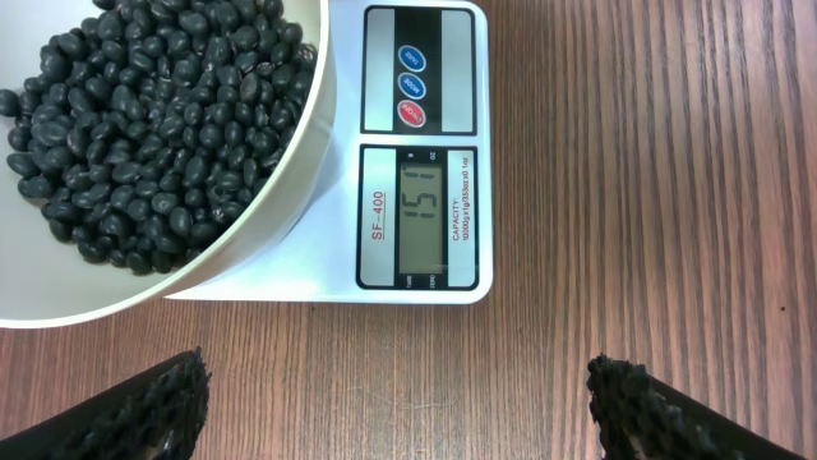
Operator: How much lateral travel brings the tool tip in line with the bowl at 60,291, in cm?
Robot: 12 centimetres to the left
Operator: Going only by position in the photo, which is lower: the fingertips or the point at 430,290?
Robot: the fingertips
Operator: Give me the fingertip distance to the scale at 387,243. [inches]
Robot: 4 inches
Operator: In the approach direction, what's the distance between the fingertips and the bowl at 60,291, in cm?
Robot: 5 centimetres
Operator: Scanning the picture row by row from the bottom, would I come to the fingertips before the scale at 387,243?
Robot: yes
